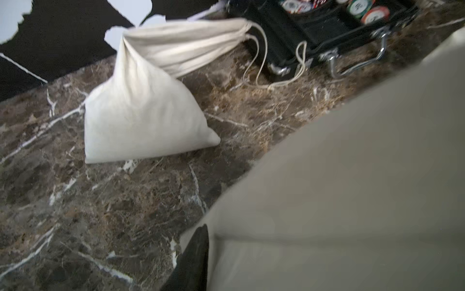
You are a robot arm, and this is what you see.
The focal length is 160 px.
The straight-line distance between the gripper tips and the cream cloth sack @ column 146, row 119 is one hundred thirty-five millimetres.
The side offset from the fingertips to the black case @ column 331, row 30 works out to two hundred two millimetres right.
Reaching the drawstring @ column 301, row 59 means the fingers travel one hundred sixteen millimetres right, eighty millimetres up and two hundred twenty-five millimetres forward.
